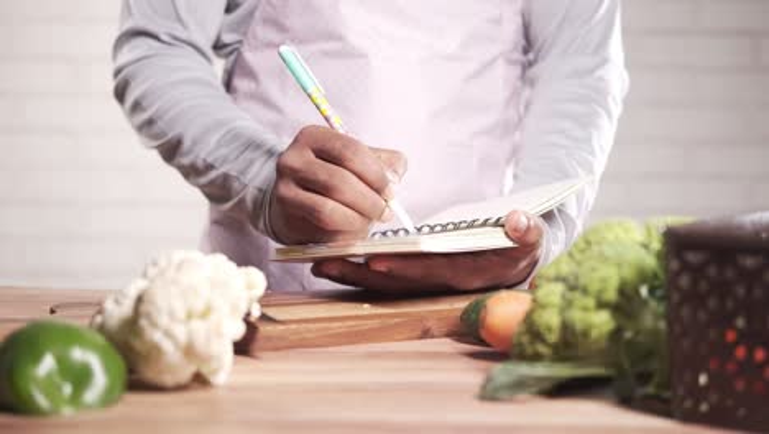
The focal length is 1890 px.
Looking at this photo, what's the depth of the notebook at [444, 227]?
About 1179 mm.
Let me know the depth of the broccoli floret at [587, 293].
Around 931 mm.
How far away does point [641, 235] sit from the point where this was shot?
I'd say 976 mm.
Camera-to-point [125, 323] range?
The camera is 948 mm from point [125, 323].
